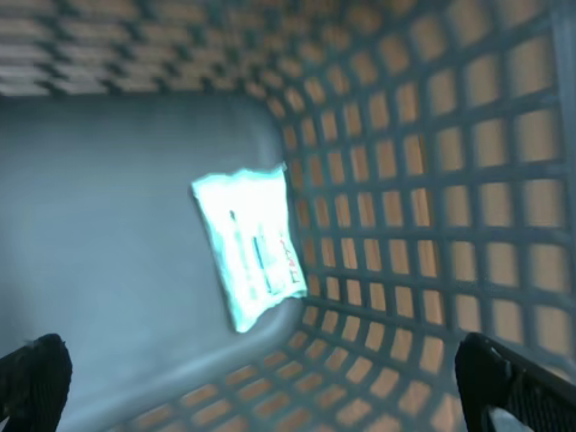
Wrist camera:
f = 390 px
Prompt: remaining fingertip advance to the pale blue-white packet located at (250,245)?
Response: roughly 211mm

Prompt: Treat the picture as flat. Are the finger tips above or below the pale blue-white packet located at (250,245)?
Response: below

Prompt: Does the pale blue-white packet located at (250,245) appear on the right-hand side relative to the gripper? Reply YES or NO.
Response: NO

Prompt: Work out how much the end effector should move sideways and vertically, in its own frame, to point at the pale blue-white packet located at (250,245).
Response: 12mm to the left and 92mm down

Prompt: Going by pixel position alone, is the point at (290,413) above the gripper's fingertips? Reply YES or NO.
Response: NO

